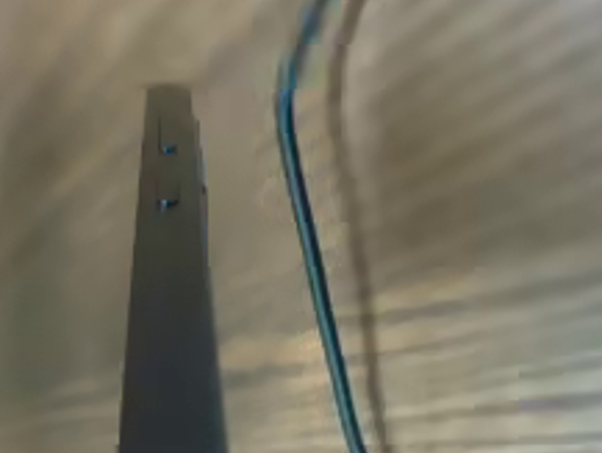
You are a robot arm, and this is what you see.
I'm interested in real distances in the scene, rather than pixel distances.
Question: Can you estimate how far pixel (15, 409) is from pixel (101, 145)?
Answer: 0.147 m.

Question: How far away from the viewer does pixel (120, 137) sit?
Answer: 0.300 m.

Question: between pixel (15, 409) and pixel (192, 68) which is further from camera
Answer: Pixel (15, 409).

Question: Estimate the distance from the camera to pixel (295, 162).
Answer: 0.261 m.

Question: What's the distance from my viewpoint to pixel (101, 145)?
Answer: 0.306 m.

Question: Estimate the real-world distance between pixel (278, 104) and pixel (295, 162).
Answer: 0.017 m.

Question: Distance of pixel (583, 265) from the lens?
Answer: 0.224 m.

